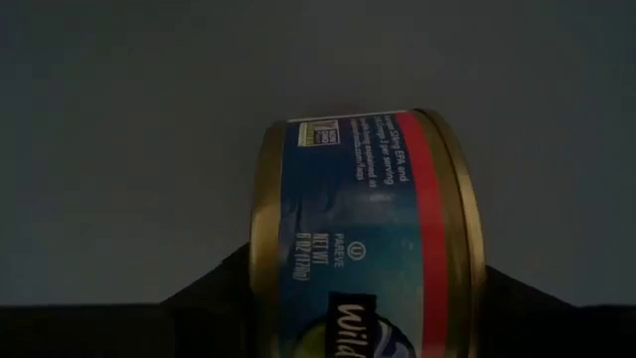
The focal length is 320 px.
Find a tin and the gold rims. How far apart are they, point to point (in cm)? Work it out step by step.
Tin: at (363, 239), depth ≈ 6.8 cm
Gold rims: at (260, 248), depth ≈ 6.9 cm
Difference in the image plane ≈ 2.2 cm
Depth difference = 6.9 - 6.8 = 0.1 cm
Straight-line distance = sqrt(difference in the image plane^2 + depth difference^2) = sqrt(2.2^2 + 0.1^2) = 2.2 cm
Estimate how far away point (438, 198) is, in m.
0.071
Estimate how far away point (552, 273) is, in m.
0.159
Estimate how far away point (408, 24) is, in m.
0.126
